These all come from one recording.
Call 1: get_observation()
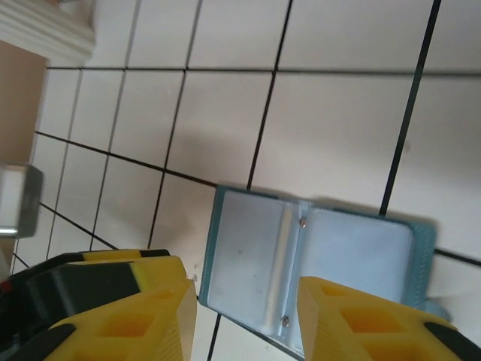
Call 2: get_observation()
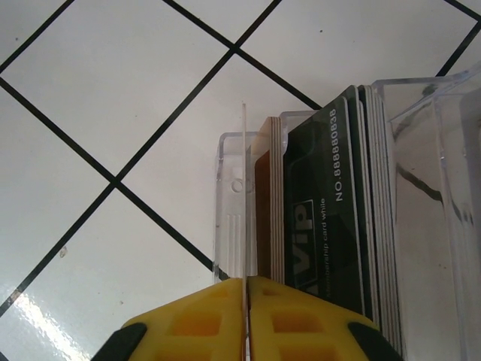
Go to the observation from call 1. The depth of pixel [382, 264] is 17.3 cm.
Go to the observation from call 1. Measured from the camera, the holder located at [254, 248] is 21.7 cm away.
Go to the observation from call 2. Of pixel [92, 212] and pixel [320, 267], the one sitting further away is pixel [92, 212].
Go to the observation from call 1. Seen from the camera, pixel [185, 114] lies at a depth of 28.3 cm.
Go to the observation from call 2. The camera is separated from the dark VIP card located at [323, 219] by 8.7 cm.
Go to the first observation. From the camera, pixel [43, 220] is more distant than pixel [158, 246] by 13.7 cm.
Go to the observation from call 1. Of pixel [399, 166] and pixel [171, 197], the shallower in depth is pixel [399, 166].
